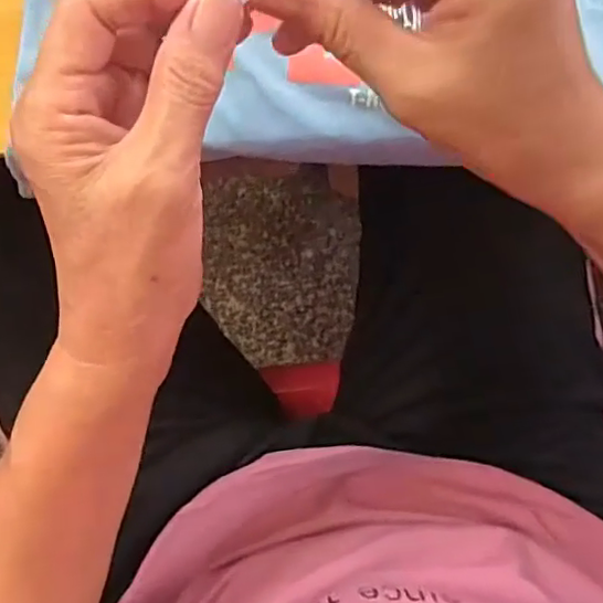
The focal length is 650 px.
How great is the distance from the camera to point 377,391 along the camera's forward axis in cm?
46.4

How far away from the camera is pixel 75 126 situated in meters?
0.188

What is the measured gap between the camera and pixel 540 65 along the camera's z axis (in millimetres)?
206

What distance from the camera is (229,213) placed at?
2.777 ft

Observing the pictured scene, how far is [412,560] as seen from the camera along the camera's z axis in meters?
0.336

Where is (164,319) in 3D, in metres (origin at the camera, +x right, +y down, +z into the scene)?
(-0.048, 0.005, 0.218)

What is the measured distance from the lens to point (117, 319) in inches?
8.10

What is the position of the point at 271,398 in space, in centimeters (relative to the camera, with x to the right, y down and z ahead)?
(-2.9, 7.1, 51.7)

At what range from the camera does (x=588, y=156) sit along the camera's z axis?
0.226 metres

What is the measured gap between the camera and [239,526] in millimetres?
377

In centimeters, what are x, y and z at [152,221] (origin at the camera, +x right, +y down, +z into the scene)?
(-4.6, -2.5, 19.1)

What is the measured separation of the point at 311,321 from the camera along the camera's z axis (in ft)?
2.879
